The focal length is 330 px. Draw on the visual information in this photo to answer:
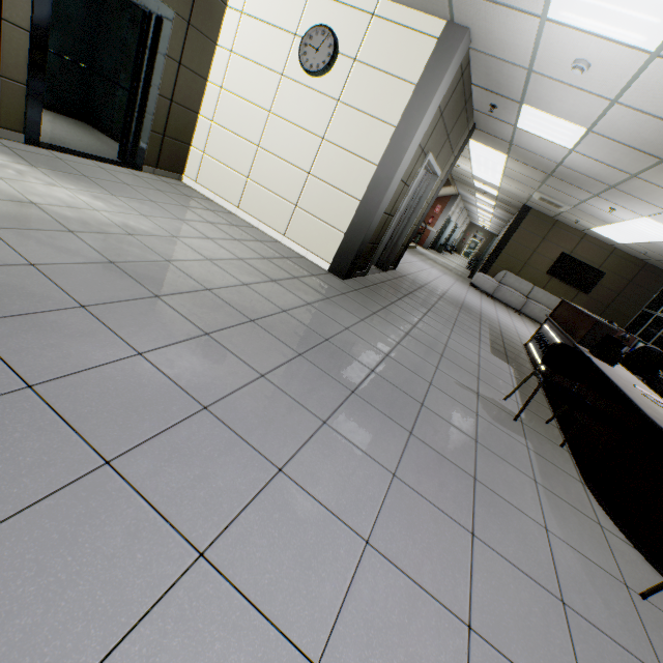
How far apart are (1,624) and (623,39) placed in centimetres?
510

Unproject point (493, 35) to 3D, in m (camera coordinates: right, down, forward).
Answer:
(1.81, -3.30, 3.70)

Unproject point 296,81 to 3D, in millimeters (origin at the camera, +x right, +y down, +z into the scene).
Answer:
(-496, -3576, 4738)

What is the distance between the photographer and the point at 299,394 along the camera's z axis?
2.16 metres

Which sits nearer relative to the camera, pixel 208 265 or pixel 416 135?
pixel 208 265

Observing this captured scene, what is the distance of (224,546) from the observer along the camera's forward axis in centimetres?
120

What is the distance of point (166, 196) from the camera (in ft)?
15.3

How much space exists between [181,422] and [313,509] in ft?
2.40

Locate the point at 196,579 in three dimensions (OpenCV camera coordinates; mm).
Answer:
(-439, 806, 1077)

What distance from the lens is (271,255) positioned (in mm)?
4523

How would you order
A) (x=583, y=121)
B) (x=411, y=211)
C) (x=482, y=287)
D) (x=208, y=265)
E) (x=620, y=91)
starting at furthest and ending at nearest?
(x=482, y=287) > (x=411, y=211) > (x=583, y=121) > (x=620, y=91) > (x=208, y=265)

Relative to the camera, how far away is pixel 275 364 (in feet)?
7.64

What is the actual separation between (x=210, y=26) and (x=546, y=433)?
23.0ft

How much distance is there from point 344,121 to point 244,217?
6.99 ft

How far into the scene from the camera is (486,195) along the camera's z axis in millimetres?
13914

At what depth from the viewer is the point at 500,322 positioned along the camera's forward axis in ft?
27.9

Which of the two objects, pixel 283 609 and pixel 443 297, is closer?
pixel 283 609

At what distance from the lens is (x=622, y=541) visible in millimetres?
2389

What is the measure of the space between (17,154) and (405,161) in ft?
14.5

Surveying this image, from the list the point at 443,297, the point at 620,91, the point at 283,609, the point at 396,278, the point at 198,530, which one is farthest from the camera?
the point at 443,297

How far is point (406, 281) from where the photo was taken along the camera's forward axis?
7484mm

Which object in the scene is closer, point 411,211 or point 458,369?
point 458,369

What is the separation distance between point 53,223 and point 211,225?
2020 millimetres
